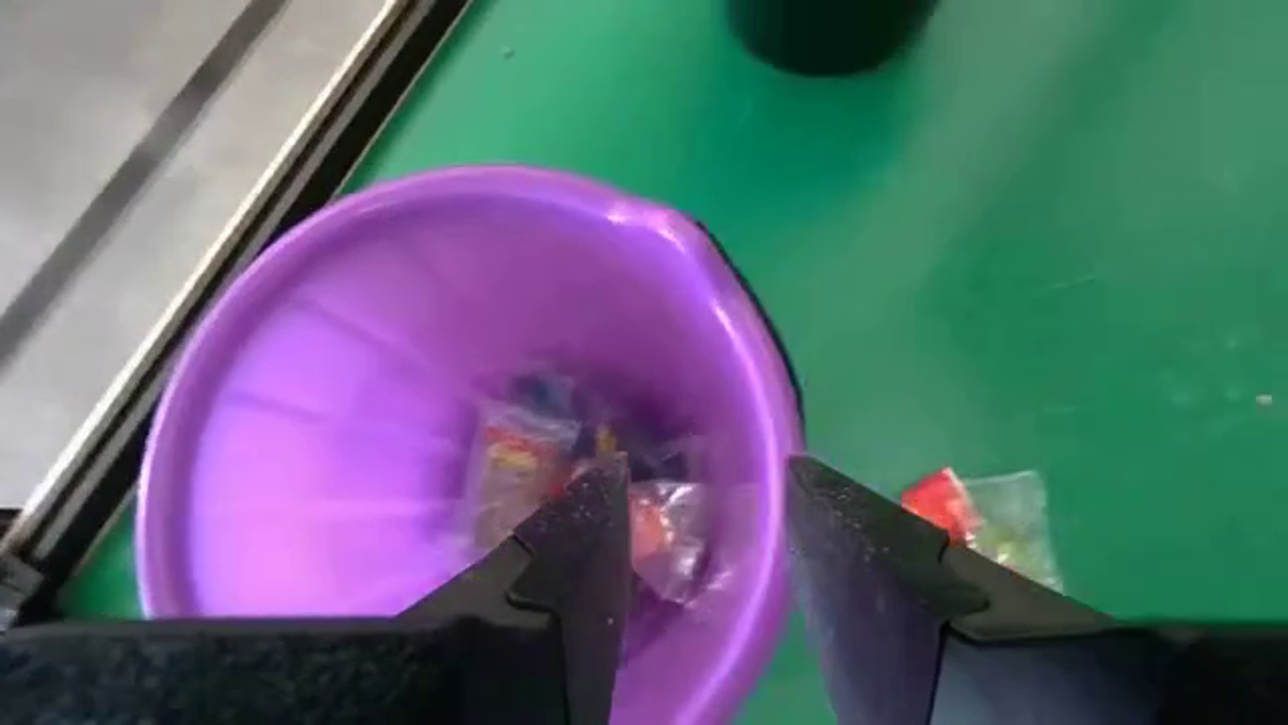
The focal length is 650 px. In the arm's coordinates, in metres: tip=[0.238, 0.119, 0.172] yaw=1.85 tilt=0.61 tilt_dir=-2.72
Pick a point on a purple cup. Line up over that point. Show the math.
Purple cup: at (463, 403)
Where the gripper would land: (719, 517)
Gap right in the image ≈ -0.106 m
Gap up in the image ≈ 0.047 m
Image right, in the arm's axes = (cos(yaw), sin(yaw)) = (cos(1.85), sin(1.85)) = (-0.276, 0.961)
Image up, in the arm's axes = (-sin(yaw), cos(yaw)) = (-0.961, -0.276)
Move = gap right × image right + gap up × image up = -0.106 × (-0.276, 0.961) + 0.047 × (-0.961, -0.276) = (-0.016, -0.115) m
Target = tip + move = (0.238, 0.119) + (-0.016, -0.115) = (0.222, 0.004) m
Length of the move = √((-0.016)² + (-0.115)²) = 0.116 m
Lined up before moving (within 0.02 m)? 0.116 ≥ 0.02, so no
